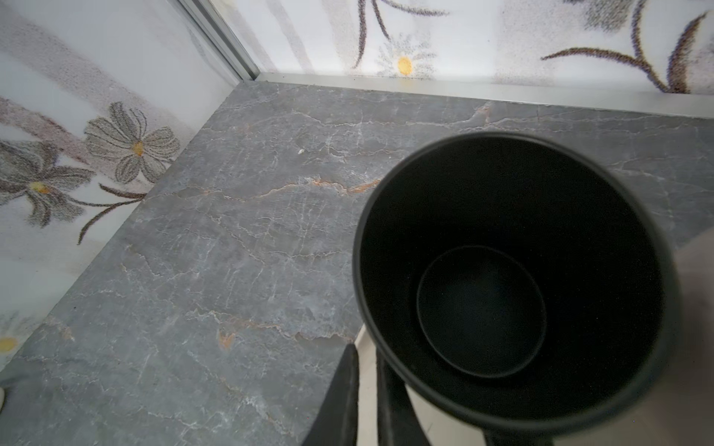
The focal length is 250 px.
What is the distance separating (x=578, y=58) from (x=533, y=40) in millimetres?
38

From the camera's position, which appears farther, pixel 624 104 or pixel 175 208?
pixel 175 208

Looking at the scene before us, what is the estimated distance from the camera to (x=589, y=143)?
0.174 metres

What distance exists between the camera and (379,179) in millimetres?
225

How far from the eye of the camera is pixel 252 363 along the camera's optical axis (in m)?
0.190

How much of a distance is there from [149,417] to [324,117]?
30.1 cm

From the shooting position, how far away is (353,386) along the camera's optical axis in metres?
0.072

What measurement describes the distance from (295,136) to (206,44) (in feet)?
0.855

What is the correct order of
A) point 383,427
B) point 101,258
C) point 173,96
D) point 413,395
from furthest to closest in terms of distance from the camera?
point 173,96 → point 101,258 → point 413,395 → point 383,427

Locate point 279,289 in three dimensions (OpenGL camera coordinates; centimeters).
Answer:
(-7.3, -5.9, -21.1)

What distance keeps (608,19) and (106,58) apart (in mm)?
538

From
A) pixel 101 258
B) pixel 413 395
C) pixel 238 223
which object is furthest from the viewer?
pixel 101 258

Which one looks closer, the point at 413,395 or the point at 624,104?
the point at 413,395

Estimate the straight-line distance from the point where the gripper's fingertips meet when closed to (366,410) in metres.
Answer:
0.077

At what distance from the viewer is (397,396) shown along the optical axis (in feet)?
0.221

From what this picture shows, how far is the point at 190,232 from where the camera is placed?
0.289 m

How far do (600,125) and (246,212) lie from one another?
1.026 feet

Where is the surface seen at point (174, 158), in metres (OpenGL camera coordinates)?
(-0.320, 0.087, -0.420)

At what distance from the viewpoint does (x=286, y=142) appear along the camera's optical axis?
299 mm

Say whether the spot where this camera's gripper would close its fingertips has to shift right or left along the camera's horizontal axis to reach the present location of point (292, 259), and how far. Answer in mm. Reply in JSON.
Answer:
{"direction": "left", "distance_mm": 64}

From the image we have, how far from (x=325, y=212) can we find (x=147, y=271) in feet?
0.745

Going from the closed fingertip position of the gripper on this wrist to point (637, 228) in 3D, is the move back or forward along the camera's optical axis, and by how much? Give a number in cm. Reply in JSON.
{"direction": "back", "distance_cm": 2.5}

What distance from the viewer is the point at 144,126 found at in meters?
0.378

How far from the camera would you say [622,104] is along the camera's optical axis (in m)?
0.193

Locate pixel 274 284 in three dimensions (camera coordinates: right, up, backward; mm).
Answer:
(-78, -56, -215)

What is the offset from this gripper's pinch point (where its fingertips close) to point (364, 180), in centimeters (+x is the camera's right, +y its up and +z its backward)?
(-0.1, 8.0, -13.7)

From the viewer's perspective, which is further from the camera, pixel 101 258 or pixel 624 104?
pixel 101 258
